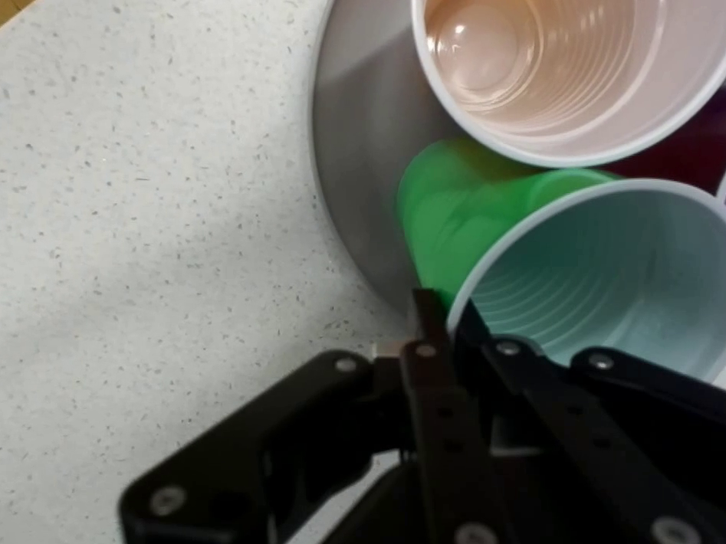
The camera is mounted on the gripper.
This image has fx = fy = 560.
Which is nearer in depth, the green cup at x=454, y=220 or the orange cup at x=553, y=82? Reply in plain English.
the green cup

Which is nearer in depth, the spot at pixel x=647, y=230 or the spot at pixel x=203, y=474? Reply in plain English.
the spot at pixel x=203, y=474

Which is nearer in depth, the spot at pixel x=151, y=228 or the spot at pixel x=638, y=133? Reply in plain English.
the spot at pixel x=638, y=133

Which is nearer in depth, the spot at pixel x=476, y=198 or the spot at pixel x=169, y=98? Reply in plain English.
the spot at pixel x=476, y=198

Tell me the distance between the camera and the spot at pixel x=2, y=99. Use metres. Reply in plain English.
0.255 m from the camera.

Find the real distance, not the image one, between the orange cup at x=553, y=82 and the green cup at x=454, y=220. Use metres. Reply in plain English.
About 0.107 m, straight-line.

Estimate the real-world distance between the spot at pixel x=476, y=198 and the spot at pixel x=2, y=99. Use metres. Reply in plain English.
Just about 0.226 m.

